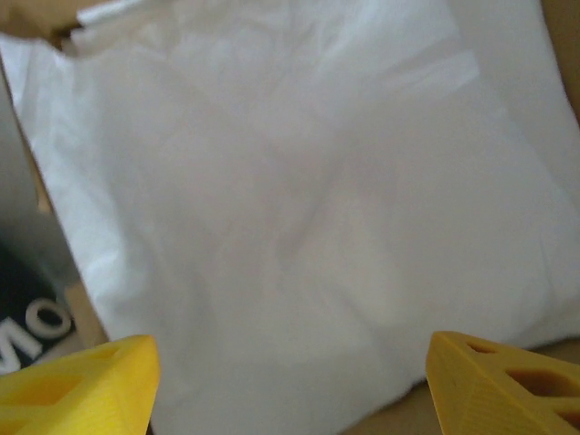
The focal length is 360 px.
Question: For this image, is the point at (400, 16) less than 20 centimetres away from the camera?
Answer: Yep

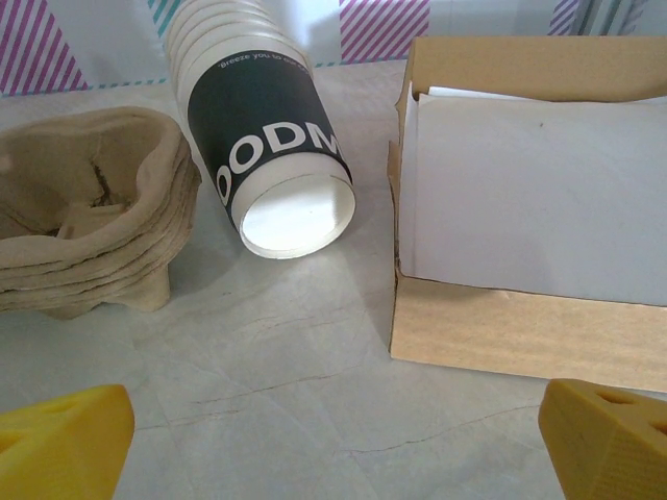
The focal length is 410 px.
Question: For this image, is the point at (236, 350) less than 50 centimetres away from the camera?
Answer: Yep

